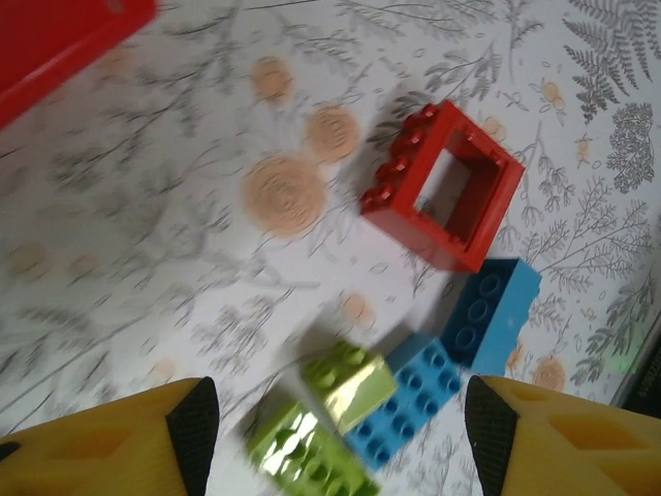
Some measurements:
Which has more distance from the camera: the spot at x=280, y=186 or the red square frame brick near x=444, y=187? red square frame brick near x=444, y=187
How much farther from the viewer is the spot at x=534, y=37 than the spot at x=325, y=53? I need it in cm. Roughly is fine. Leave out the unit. 5
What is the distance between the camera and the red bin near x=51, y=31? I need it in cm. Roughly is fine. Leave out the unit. 13
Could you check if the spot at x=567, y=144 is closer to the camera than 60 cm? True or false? True
